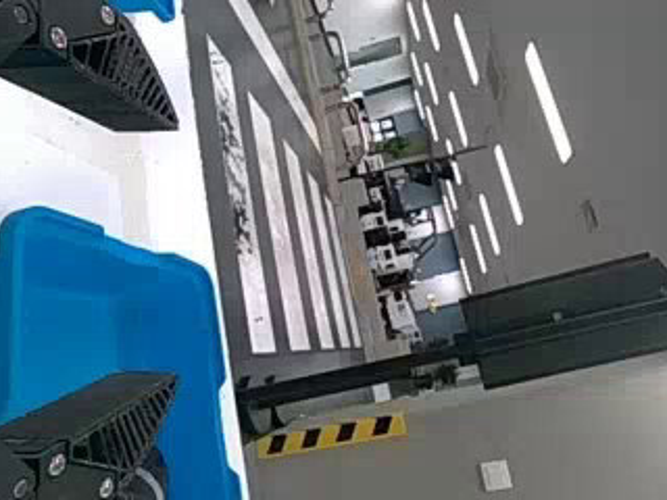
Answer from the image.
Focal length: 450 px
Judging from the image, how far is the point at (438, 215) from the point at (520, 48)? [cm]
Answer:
314.3cm.
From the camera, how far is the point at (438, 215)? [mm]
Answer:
7475mm.
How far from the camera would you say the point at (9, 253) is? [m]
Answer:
0.254m.
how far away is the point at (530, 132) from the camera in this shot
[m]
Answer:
5.134m.
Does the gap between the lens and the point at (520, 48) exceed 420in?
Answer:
No.
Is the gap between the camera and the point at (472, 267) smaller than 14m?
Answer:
Yes.
